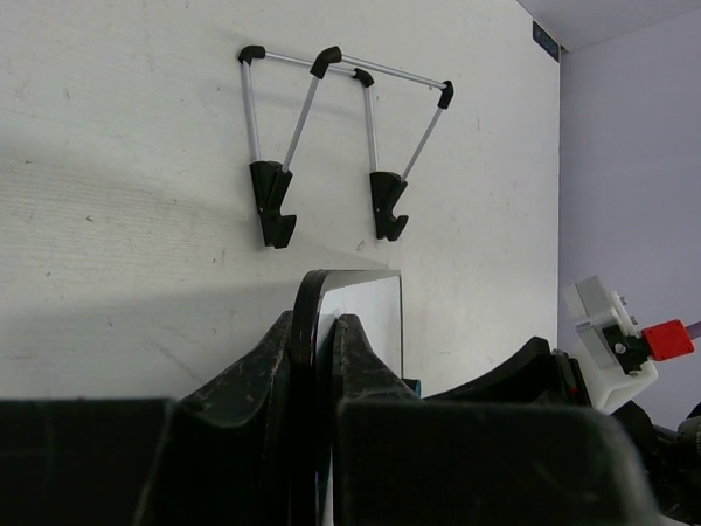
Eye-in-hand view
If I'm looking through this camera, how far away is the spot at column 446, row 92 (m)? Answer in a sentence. The spot at column 446, row 92 appears at a camera distance of 0.416 meters.
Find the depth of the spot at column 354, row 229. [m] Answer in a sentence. Relative to the camera, the spot at column 354, row 229 sits at a depth of 0.471 meters.
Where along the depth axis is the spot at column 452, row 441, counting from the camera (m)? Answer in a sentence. Measured from the camera, the spot at column 452, row 441 is 0.033 meters away.
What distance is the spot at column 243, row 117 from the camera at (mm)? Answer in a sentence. The z-distance from the camera to the spot at column 243, row 117 is 382 millimeters.
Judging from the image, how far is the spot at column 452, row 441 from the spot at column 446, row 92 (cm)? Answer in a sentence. The spot at column 452, row 441 and the spot at column 446, row 92 sit about 42.5 centimeters from each other.
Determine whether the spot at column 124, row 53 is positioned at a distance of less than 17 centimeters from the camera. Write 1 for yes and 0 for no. 0
